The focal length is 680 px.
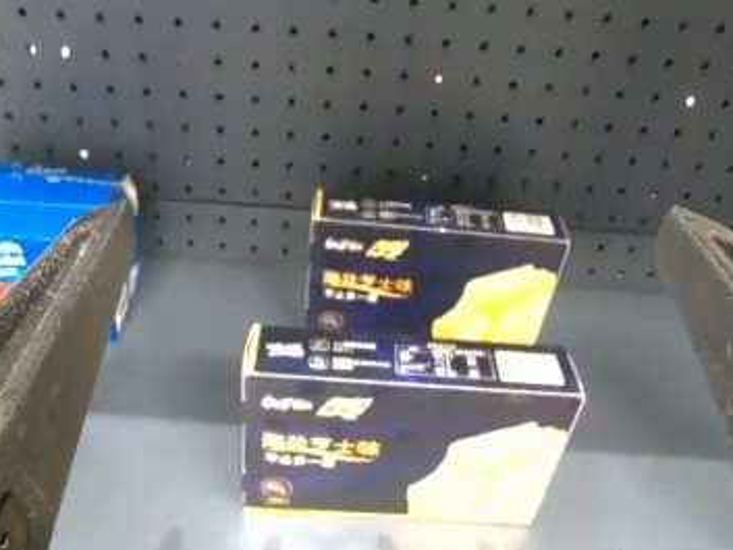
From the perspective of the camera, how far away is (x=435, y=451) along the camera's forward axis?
379mm

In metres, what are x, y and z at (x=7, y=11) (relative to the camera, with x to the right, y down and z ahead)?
(-0.253, -0.186, 0.462)

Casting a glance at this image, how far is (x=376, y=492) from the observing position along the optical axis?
401 mm

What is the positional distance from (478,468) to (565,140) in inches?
10.69

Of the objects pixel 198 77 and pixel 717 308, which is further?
pixel 198 77

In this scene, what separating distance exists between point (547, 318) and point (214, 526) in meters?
0.31

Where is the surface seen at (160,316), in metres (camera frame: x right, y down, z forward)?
(-0.158, 0.032, 0.515)

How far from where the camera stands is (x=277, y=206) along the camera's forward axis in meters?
0.56

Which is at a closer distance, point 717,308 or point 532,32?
point 717,308

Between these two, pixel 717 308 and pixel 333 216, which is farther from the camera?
pixel 333 216

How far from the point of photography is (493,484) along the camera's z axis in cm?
39.6

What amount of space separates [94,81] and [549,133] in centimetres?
34.6

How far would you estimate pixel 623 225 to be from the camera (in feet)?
1.88

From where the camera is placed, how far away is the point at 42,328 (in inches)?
3.54

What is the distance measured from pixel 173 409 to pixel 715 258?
0.40 meters

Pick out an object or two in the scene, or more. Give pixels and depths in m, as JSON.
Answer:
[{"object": "light blue boxes", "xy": [11, 237], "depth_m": 0.404}]

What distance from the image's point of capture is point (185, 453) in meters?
0.43

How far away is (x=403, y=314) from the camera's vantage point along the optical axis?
504 millimetres
